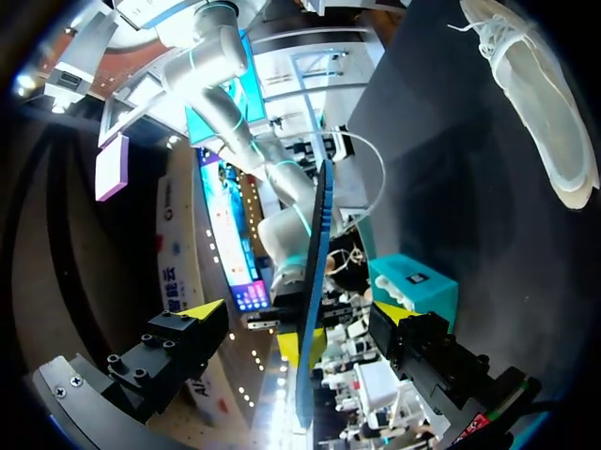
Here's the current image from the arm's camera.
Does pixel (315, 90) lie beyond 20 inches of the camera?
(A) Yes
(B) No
(A) Yes
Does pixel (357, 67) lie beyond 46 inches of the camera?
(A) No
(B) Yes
(B) Yes
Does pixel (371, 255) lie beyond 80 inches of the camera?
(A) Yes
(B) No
(B) No
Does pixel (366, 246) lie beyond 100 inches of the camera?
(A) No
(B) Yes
(A) No
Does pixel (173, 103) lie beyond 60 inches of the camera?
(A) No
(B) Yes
(B) Yes
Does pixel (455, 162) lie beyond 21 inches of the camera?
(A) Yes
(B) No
(B) No
